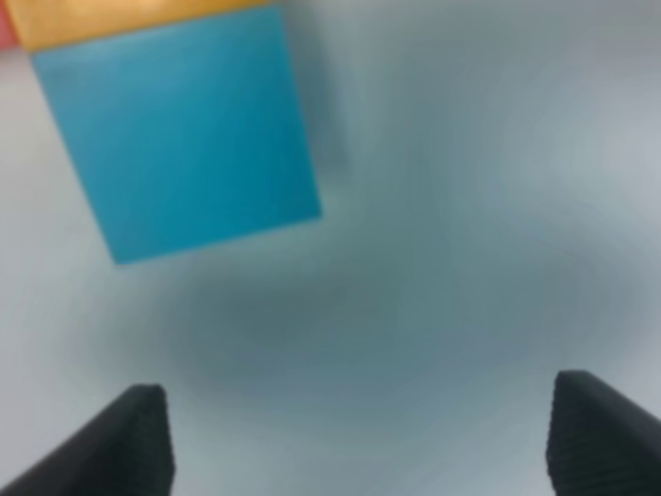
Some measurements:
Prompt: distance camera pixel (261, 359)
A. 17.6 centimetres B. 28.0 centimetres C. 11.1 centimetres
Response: A

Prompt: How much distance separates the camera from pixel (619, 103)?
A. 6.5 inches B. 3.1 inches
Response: A

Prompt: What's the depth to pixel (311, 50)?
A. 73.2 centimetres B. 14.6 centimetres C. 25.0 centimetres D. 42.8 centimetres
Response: B

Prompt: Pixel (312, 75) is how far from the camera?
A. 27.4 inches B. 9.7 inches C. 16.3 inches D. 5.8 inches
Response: D

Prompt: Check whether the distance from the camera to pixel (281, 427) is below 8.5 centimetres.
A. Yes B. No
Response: B

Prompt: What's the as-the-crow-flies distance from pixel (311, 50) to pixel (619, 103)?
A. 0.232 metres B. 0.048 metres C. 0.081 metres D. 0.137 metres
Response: C

